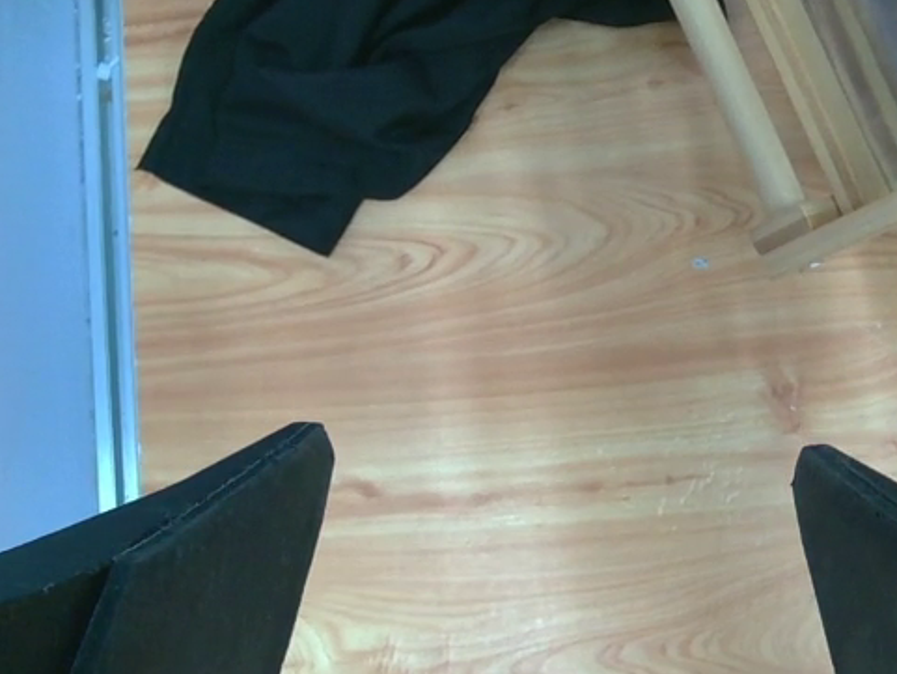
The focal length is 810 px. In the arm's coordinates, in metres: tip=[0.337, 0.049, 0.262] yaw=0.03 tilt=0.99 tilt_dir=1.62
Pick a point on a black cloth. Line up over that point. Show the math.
Black cloth: pixel (358, 38)
Spot straight below the gripper: (576, 443)
Gap right in the picture ≈ -0.103 m
Gap up in the picture ≈ 0.180 m
Picture right, in the arm's axes = (cos(yaw), sin(yaw)) = (cos(0.03), sin(0.03)) = (1.000, 0.030)
Picture up, in the arm's axes = (-sin(yaw), cos(yaw)) = (-0.030, 1.000)
Move = gap right · picture right + gap up · picture up = -0.103 · (1.000, 0.030) + 0.180 · (-0.030, 1.000) = (-0.108, 0.177) m
Target = tip + move = (0.337, 0.049) + (-0.108, 0.177) = (0.229, 0.226) m
Length of the move = √((-0.108)² + 0.177²) = 0.207 m
Lined up before moving (within 0.02 m)? 0.207 ≥ 0.02, so no
